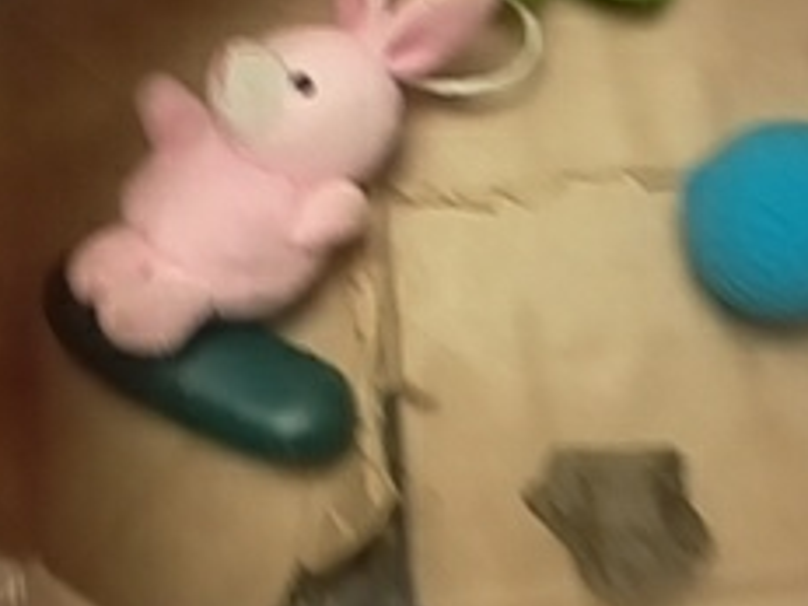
[request] Which edge of the image, left or right, should be trimmed inward to remove the rock at (617, 520) while keeping the pink plush rabbit at (264, 141)?
[reply] Right.
[request] Counting pixel columns from the left edge, does the rock at (617, 520) come after the middle column?
[reply] Yes.
[request] If you covered the half of the photo that does show the pink plush rabbit at (264, 141), which half would stay visible, left or right?
[reply] Right.
